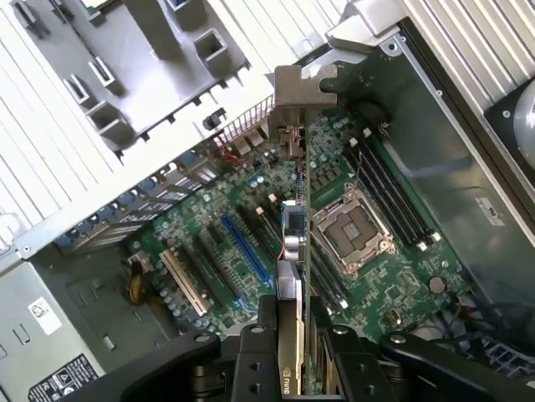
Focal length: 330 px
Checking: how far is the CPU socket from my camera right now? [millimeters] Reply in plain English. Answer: It's about 393mm away.
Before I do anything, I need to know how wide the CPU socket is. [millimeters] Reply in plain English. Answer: About 73mm, judging by the image.
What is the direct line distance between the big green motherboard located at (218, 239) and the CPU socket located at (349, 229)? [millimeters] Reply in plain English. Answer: Somewhere around 156mm.
